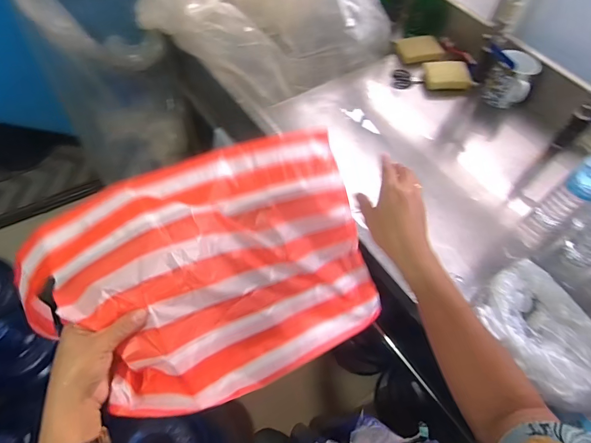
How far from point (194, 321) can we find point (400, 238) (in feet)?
0.872

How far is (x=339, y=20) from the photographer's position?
34.30 inches

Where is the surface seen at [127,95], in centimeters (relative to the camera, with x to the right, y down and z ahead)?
(-57.4, -43.2, 130.9)

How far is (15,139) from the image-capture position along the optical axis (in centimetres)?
172.9

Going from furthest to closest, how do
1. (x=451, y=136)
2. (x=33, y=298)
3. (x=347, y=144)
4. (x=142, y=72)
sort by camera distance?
(x=142, y=72)
(x=451, y=136)
(x=347, y=144)
(x=33, y=298)

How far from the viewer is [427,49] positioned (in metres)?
0.920

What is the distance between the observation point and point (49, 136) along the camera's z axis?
1776 mm

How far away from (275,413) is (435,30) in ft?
4.134

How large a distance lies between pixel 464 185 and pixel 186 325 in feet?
2.813

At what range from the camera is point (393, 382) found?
1096mm

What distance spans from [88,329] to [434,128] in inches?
37.13

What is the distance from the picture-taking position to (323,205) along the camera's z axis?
0.584 metres

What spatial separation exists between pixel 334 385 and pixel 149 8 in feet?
4.125

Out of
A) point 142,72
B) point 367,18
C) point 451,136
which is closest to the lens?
point 367,18

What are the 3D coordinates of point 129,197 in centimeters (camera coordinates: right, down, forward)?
(-21.8, -3.2, 50.6)

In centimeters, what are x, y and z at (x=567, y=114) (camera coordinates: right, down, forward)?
(58.1, -22.7, 77.4)

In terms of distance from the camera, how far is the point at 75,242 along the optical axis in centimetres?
46.2

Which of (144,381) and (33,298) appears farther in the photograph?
(33,298)

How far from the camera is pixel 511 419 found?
38.4cm

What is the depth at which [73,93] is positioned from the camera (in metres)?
1.277

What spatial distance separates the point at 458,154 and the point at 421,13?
15.56 inches

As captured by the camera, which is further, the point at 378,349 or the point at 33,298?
the point at 378,349

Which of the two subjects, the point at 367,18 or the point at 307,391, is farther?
the point at 307,391
